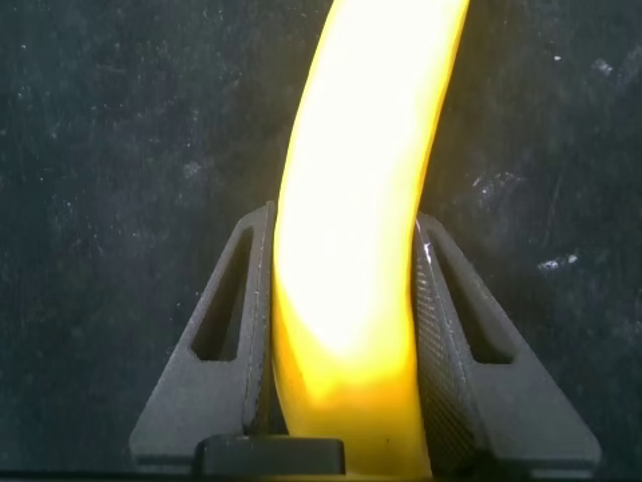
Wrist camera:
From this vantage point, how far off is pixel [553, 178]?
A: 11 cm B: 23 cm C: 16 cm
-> A
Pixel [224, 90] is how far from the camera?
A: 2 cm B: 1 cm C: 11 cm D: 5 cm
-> C
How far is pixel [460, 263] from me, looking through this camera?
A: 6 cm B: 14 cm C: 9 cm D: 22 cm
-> C
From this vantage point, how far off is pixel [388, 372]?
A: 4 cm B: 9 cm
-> B
